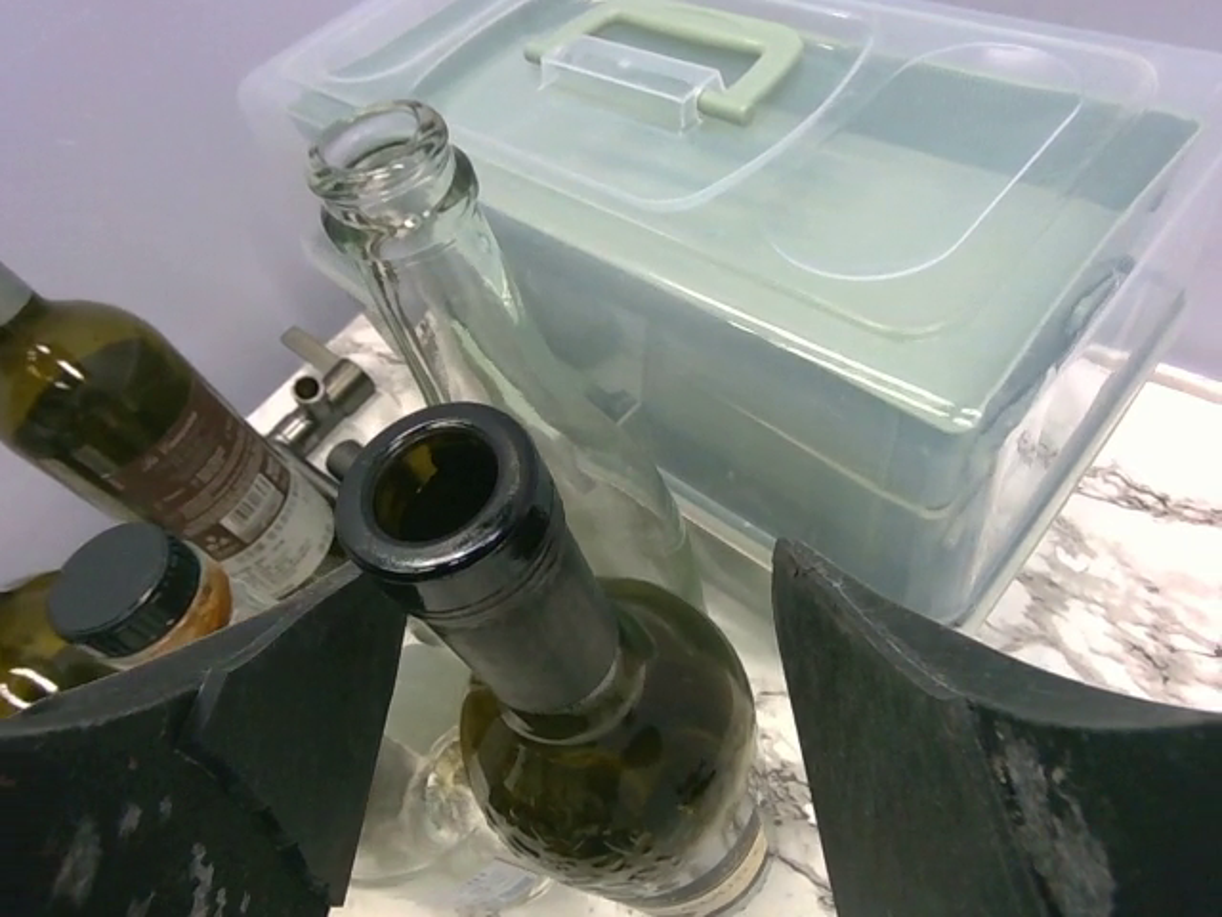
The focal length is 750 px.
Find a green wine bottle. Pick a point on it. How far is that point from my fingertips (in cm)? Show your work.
Where the fingertips would meet: pixel (587, 562), depth ≈ 14.9 cm
Green wine bottle: pixel (107, 409), depth ≈ 29.7 cm
Forward = object depth - fingertip depth = 29.7 - 14.9 = 14.8 cm
Right of the fingertips ≈ -19.9 cm
Down from the fingertips ≈ -4.1 cm
Straight-line distance = √(forward² + right² + down²) = √(14.8² + (-19.9)² + (-4.1)²) = 25.1 cm
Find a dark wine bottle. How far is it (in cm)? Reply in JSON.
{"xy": [608, 711], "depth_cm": 14.7}
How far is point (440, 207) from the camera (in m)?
0.14
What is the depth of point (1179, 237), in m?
0.24
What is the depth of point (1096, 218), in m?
0.23
